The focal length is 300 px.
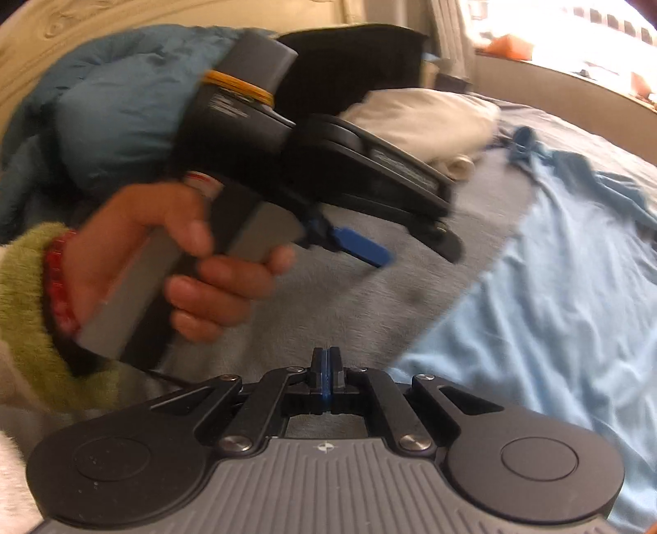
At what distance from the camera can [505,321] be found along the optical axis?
7.63 inches

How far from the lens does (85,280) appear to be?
12.2 centimetres

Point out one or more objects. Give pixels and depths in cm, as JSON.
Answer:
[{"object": "teal quilt", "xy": [103, 103], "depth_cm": 40.2}, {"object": "shirt", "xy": [554, 296], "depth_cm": 19.8}]

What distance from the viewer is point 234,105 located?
12.3 centimetres

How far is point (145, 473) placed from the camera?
0.04 m

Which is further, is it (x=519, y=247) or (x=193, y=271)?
(x=519, y=247)

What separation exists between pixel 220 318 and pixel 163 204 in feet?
0.21

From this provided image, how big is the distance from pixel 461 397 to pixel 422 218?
4.77 inches

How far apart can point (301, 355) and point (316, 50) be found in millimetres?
513

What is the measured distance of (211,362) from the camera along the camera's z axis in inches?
8.37

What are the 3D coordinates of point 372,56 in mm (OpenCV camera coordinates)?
(76, -396, 429)

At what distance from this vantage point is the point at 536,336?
0.18 m

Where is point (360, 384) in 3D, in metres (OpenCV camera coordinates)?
(0.010, 0.032, 0.093)

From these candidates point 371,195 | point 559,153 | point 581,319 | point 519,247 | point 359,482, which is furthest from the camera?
point 559,153

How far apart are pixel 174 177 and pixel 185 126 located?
3.0 centimetres

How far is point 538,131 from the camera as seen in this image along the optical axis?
49.5 cm

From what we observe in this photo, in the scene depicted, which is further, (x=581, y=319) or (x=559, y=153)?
(x=559, y=153)

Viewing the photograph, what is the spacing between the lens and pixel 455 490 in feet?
0.15
